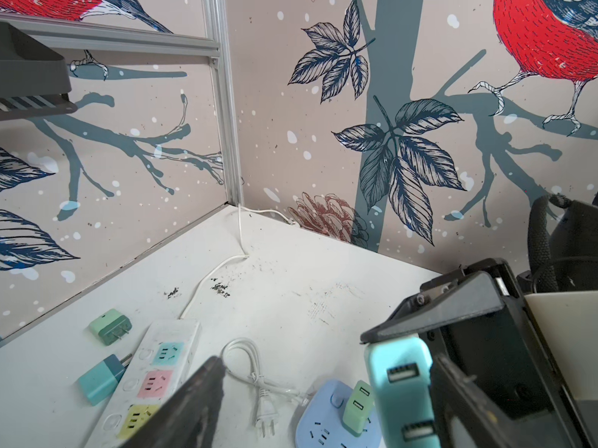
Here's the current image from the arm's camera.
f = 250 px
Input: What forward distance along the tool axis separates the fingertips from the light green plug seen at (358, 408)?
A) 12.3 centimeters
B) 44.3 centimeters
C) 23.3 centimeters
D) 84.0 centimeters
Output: A
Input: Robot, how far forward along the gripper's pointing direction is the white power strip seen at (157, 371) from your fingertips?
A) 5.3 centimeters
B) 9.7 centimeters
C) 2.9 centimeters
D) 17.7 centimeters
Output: D
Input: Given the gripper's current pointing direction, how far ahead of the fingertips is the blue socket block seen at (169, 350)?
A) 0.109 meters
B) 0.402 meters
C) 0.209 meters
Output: C
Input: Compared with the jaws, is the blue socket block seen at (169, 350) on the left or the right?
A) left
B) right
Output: A
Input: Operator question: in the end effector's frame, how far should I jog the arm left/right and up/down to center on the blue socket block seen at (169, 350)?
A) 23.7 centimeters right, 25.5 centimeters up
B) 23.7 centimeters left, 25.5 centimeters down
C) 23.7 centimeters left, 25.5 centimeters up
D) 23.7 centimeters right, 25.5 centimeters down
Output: B
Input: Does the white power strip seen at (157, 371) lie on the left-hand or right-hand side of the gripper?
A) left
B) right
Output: A
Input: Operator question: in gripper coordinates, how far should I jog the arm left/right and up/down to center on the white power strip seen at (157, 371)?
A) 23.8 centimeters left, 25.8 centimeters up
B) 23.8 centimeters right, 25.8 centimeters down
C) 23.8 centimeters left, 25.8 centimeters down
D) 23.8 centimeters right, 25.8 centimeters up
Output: C
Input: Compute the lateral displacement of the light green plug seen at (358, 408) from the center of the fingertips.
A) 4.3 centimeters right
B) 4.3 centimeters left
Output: A
